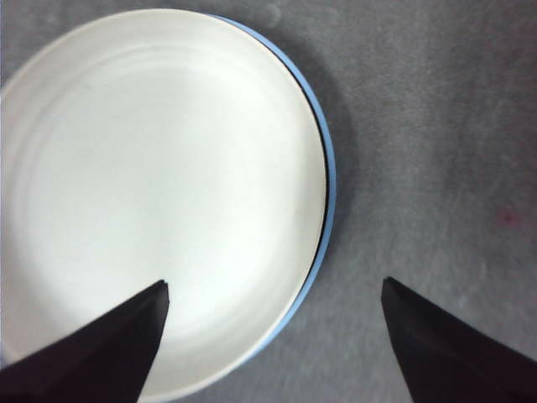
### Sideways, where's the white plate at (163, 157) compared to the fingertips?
2.7 inches to the left

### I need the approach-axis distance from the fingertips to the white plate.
about 4.6 inches

